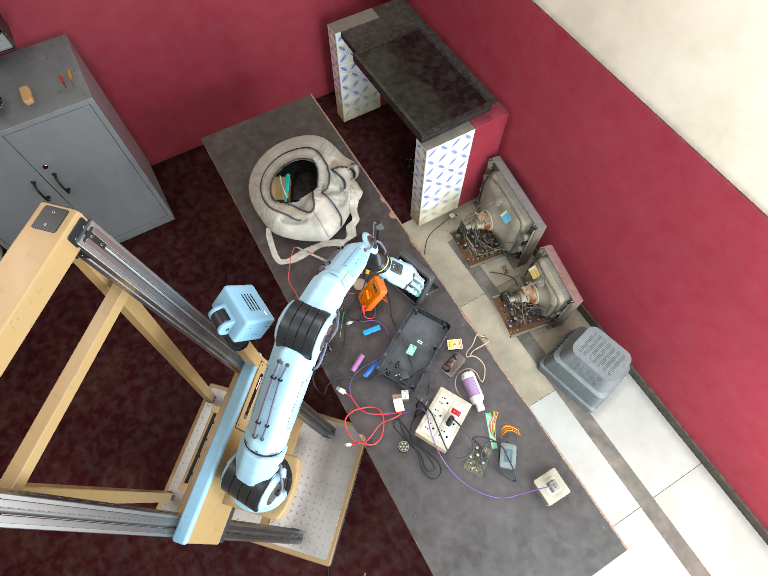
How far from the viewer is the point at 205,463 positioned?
3.938 feet

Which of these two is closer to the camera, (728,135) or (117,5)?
(728,135)

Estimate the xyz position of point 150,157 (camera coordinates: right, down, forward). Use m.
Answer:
(-1.407, -0.786, 2.956)

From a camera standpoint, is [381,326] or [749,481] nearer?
[381,326]

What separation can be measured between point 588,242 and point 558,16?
3.135 feet

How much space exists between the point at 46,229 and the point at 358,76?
2464mm

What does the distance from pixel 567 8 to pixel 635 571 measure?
2.254 meters

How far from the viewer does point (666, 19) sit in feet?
4.806

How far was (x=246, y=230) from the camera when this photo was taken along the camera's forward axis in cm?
280.2

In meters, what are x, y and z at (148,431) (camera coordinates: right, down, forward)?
(-1.113, 0.678, 2.318)

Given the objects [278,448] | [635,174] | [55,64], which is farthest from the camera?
[55,64]

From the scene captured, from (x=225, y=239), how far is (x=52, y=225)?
205.1 centimetres

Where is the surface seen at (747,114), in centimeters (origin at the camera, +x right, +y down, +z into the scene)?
(102.4, -48.9, 138.3)

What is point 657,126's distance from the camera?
1.648 m

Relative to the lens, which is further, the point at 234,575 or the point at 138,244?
the point at 138,244

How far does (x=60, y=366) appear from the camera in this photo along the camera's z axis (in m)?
2.457

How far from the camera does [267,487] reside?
1.124 metres

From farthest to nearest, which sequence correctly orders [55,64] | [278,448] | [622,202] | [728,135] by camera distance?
1. [55,64]
2. [622,202]
3. [728,135]
4. [278,448]

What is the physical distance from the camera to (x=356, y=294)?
5.854 ft

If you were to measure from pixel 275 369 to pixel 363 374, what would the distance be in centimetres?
65.9

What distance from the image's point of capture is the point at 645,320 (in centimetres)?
215.3

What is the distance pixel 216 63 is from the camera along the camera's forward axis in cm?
268.5

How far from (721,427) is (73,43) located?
330.1cm
